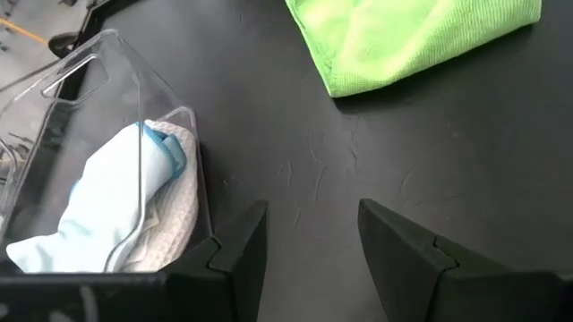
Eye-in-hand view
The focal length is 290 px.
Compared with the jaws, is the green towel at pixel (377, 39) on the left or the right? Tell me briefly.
Right.
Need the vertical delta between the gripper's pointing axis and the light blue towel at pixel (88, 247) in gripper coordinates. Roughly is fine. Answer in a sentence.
Nudge it 3 inches down.
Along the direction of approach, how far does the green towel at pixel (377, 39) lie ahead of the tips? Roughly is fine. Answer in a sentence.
That'd be 6 inches.
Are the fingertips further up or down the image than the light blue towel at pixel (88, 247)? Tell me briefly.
In the image, the fingertips appear further up.
